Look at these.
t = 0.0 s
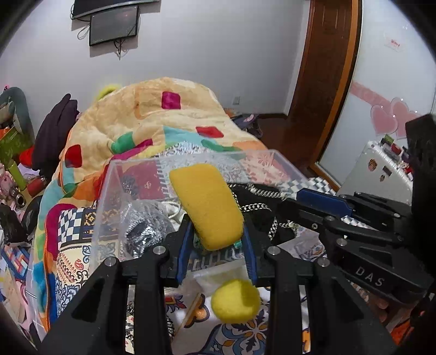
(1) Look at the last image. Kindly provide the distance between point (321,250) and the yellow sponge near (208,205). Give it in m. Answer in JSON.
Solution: {"result_m": 0.205}
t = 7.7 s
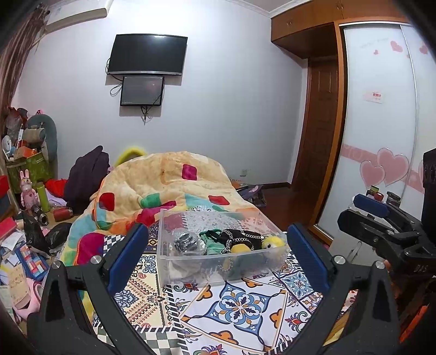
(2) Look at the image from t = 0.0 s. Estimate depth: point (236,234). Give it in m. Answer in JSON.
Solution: {"result_m": 0.106}
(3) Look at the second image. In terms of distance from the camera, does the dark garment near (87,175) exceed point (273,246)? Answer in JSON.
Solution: {"result": true}
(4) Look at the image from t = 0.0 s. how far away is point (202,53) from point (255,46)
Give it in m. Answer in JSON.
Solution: {"result_m": 0.620}
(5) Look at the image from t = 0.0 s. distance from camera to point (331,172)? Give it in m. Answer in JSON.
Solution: {"result_m": 1.172}
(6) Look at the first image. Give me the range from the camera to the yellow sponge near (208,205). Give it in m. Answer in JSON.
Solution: {"result_m": 0.111}
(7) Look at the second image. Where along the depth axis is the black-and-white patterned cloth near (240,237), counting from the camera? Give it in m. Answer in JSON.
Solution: {"result_m": 0.330}
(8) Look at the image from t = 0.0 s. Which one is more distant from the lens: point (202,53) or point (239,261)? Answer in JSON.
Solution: {"result": "point (202,53)"}
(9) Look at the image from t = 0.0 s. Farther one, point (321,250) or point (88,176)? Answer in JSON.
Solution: {"result": "point (88,176)"}
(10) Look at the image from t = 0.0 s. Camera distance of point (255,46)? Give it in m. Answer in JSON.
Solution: {"result_m": 1.360}
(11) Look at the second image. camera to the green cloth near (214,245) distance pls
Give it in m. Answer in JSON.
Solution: {"result_m": 0.338}
